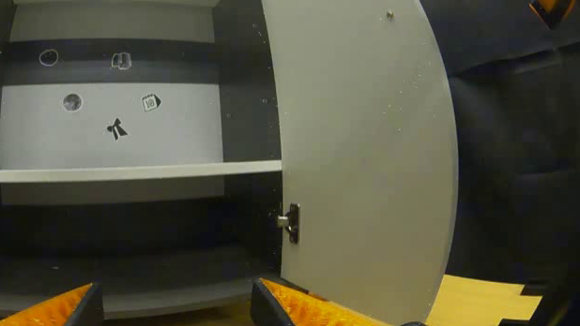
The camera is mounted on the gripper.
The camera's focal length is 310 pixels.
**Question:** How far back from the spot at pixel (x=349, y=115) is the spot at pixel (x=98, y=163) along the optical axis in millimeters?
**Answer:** 180 mm

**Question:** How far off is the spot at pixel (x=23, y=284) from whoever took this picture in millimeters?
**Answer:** 282 mm

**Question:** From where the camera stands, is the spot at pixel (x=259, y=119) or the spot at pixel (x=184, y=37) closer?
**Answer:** the spot at pixel (x=259, y=119)

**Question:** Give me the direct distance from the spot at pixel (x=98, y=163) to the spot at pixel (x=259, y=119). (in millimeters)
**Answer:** 324 mm

